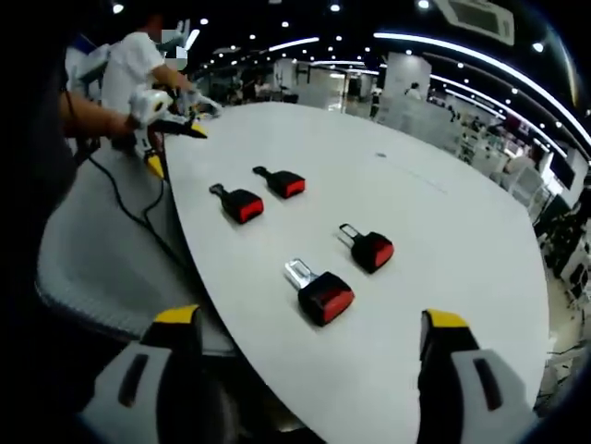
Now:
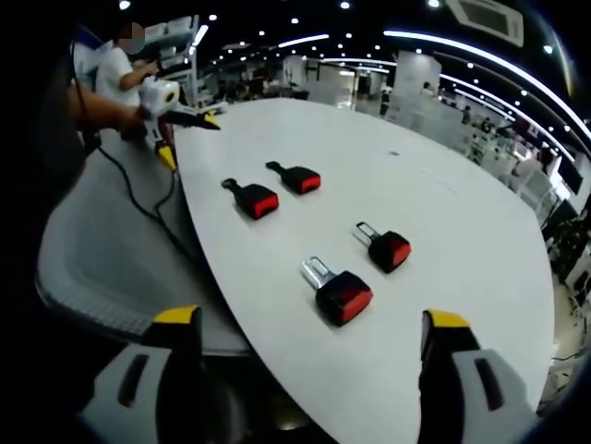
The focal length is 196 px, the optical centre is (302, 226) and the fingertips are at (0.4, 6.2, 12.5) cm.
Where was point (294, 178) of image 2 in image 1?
[279, 183]
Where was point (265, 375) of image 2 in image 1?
[252, 375]
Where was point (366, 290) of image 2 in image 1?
[347, 291]
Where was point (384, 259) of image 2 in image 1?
[367, 260]
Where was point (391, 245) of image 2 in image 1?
[374, 246]
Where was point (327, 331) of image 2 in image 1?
[309, 331]
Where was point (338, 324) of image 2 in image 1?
[320, 324]
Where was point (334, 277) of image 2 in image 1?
[316, 277]
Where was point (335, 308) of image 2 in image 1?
[316, 308]
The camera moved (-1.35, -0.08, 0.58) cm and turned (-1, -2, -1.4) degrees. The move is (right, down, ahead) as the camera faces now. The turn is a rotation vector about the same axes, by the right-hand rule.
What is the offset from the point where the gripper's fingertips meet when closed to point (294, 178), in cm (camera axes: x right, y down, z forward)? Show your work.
Match in image 1: (279, 183)
Lens distortion: small
Without the rotation = (279, 183) rotated by (1, 2, 1.4) degrees = (287, 179)
Shift in x = 287 − 294 = -7 px, too small to triangulate
Depth by eye ≈ 34.8 cm
Right of the camera = (x − centre x) × depth / focal length = (294 − 302) × 34.8 / 196 = -1.4 cm
Down from the camera = (y − centre y) × depth / focal length = (178 − 226) × 34.8 / 196 = -8.5 cm
Offset = (right, down, depth) − fingertips = (-1.4, -8.5, 34.8) − (0.4, 6.2, 12.5) = (-1.8, -14.7, 22.3) cm
Would closing now pinch that exact spot? no
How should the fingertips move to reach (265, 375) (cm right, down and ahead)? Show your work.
Match in image 1: (252, 375)
Lens distortion: too large to triangulate
Depth by eye ≈ 15.2 cm
Right of the camera ≈ -3.7 cm
Down from the camera ≈ 14.9 cm
Offset = (right, down, depth) − fingertips = (-3.7, 14.9, 15.2) − (0.4, 6.2, 12.5) = (-4.1, 8.7, 2.7) cm
Would closing now pinch that exact spot? no
